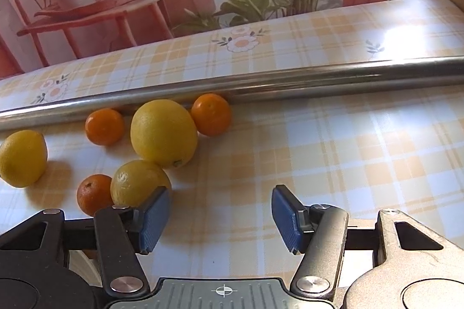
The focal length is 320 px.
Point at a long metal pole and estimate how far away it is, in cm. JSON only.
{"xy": [346, 79], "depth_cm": 26.6}
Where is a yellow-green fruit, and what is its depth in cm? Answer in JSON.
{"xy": [22, 153], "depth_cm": 26.9}
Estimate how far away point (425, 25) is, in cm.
32.9
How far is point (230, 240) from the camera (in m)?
0.21
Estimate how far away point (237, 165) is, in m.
0.26
